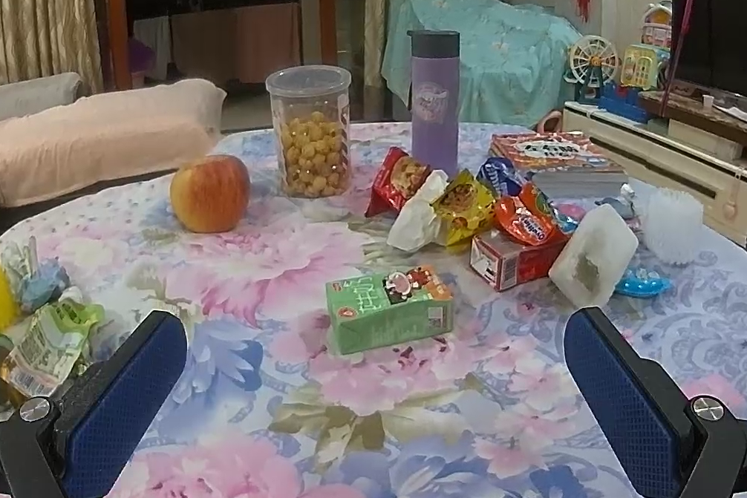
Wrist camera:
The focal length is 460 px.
Query: Sweeping the snack jar farther from the purple flask: fingers go on which side of the snack jar, right or left, in the camera view?
Result: right
Query: Reading the image from left to right, which do you come to first, the purple flask or the white foam block @ x=591, y=254?
Result: the purple flask
Query: Raising the minimum range of a depth filter until one of the white foam block @ x=591, y=254 or the purple flask is dropped, which goes first?
Result: the white foam block
Query: With only the camera's flash lighting them and equally reflective surfaces, which should I tell someone will look dimmer, the white foam block @ x=591, y=254 or the snack jar?
Result: the snack jar
Query: Trimming the image upward from its lower edge, which of the snack jar or the white foam block @ x=591, y=254 is the last to be trimmed off?
Result: the snack jar
Query: A scan reads the image's pixels row by row starting from the top. Which does it reach first, the purple flask or the white foam block @ x=591, y=254?
Result: the purple flask
